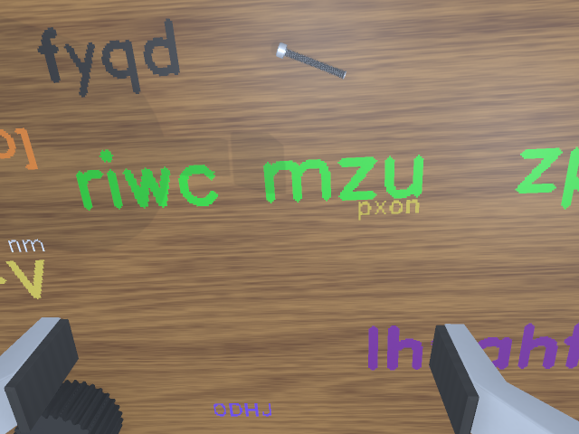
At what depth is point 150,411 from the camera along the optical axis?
212mm

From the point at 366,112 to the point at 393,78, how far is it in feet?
0.047

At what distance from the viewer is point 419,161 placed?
0.157 meters

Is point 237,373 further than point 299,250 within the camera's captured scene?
Yes

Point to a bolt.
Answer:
(299, 57)

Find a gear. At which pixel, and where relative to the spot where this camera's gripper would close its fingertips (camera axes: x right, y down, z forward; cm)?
(79,411), offset (-8.7, 6.1, 10.0)

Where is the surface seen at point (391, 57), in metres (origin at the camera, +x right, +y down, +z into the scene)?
(0.034, -0.054, 0.144)

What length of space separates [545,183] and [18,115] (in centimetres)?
19.7

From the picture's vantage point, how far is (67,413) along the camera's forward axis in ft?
0.626

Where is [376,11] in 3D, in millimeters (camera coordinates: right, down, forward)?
(28, -67, 139)

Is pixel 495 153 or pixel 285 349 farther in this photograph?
pixel 285 349

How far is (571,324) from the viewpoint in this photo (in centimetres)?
17.9

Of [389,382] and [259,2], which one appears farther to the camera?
[389,382]

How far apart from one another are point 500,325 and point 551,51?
10.9 cm

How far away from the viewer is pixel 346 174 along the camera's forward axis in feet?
0.525

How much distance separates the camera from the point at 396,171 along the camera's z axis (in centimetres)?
15.8

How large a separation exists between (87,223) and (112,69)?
63mm

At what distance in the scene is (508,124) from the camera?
15.0 centimetres

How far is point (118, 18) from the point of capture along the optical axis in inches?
5.67
